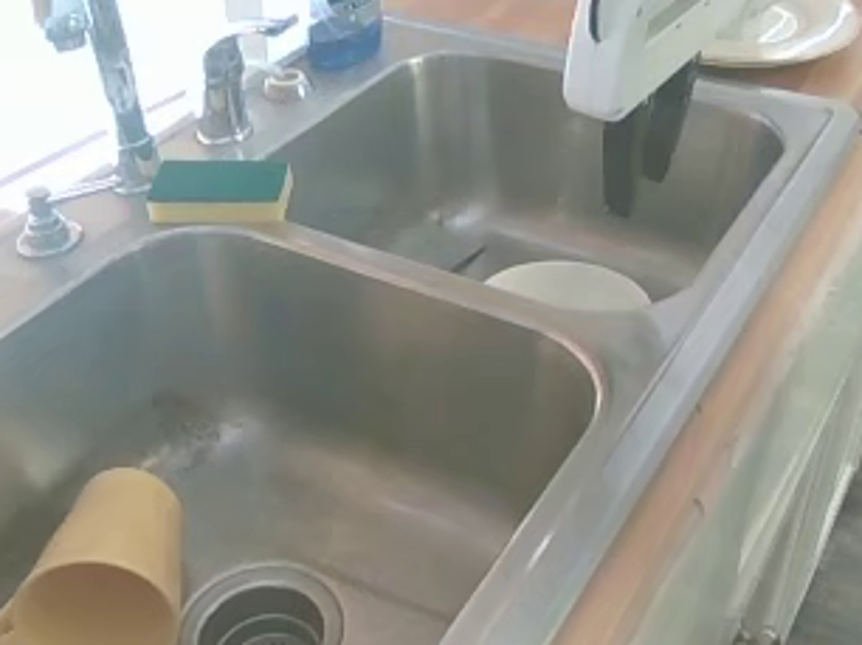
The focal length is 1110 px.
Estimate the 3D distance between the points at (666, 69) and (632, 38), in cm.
6.9
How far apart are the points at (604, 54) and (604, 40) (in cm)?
0.8
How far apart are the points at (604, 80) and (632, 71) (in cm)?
2.1
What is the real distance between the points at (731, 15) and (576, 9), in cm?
17.7
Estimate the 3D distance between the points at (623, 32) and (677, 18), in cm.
7.4
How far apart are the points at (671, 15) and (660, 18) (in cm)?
1.7
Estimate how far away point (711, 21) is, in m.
0.70
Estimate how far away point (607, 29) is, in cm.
59.8
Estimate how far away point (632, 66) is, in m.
0.62
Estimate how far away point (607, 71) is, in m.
0.61
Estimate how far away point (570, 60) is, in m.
0.62
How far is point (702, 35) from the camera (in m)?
0.70
